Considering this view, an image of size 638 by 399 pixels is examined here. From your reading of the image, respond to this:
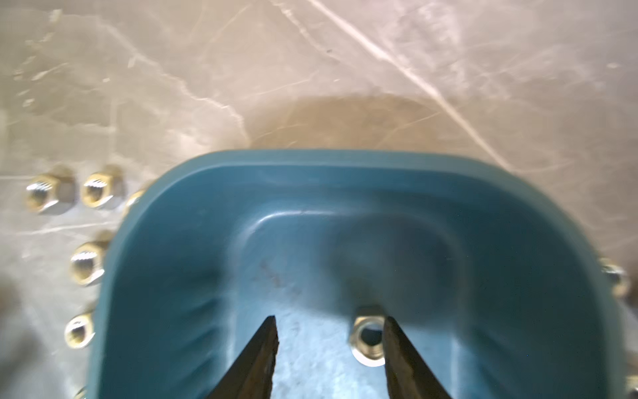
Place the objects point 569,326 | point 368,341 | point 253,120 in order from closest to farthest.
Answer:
point 569,326, point 368,341, point 253,120

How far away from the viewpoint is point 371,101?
0.472ft

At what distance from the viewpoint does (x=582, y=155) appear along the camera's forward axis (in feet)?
0.417

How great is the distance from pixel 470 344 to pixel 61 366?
10.29 inches

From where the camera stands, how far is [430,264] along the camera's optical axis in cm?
12.7

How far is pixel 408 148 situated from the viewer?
13.8cm

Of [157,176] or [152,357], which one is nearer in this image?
[152,357]

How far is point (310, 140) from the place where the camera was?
14.6cm

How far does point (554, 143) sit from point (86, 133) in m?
0.313

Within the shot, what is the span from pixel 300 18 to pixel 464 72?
11.3cm

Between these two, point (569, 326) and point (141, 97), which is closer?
point (569, 326)

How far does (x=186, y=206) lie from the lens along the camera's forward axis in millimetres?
95

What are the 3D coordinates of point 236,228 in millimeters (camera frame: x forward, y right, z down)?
(138, -55, 16)

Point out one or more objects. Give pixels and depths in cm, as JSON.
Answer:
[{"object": "storage box", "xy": [311, 159], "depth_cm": 7.6}, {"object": "nut", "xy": [367, 340], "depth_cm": 12.8}]

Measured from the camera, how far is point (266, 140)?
150mm

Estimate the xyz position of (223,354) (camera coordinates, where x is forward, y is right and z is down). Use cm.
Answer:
(13.8, -6.3, 8.9)

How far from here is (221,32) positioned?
0.161 meters

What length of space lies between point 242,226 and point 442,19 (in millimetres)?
176
